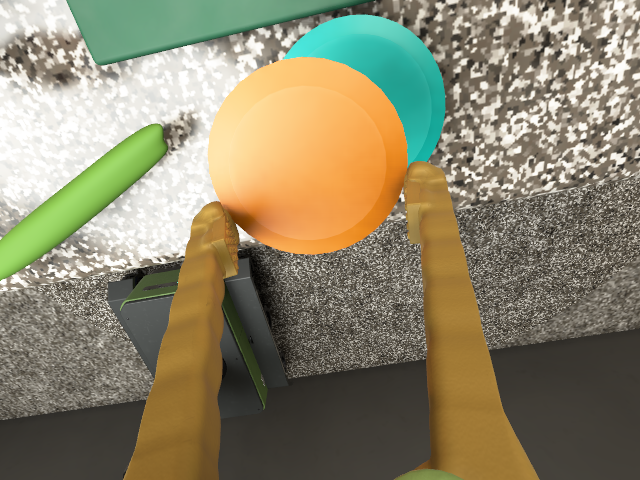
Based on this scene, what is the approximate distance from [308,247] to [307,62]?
0.08 metres

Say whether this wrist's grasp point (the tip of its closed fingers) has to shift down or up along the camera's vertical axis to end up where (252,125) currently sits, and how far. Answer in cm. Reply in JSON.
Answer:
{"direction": "up", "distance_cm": 3.1}

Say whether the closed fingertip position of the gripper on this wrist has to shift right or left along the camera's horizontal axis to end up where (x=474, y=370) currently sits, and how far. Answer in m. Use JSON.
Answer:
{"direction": "right", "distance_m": 0.030}

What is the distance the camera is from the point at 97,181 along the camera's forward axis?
9.54 inches

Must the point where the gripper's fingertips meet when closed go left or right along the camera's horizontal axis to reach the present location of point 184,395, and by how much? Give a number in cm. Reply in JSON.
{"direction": "left", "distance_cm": 2.8}

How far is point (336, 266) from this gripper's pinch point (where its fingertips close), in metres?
1.11

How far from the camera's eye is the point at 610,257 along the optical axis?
1.27 metres

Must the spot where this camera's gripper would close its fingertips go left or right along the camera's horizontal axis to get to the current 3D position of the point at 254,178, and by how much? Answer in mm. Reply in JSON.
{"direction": "left", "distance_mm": 28}

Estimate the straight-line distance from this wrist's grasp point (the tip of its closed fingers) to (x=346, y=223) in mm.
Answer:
18

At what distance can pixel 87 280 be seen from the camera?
1.30 metres

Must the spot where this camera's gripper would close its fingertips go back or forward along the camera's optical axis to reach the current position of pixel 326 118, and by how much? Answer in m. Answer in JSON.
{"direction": "back", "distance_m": 0.029}

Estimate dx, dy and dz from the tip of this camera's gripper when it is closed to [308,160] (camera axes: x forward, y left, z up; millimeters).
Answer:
(-21, 4, 18)

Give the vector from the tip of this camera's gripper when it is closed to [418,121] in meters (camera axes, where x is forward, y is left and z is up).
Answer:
(0.079, -0.073, 0.069)

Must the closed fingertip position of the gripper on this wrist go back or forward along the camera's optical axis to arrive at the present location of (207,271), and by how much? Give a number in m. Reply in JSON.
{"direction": "back", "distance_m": 0.051}

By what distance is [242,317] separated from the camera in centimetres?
119.9

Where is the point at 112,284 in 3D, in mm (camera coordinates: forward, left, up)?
(1180, 707, -152)

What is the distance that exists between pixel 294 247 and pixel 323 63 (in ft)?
0.28

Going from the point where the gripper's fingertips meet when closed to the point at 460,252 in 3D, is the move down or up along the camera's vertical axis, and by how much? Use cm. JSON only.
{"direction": "down", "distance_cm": 2.1}

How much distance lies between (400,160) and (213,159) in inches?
3.27

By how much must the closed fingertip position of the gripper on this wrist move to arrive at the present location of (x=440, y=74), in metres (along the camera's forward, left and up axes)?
(0.068, -0.085, 0.098)
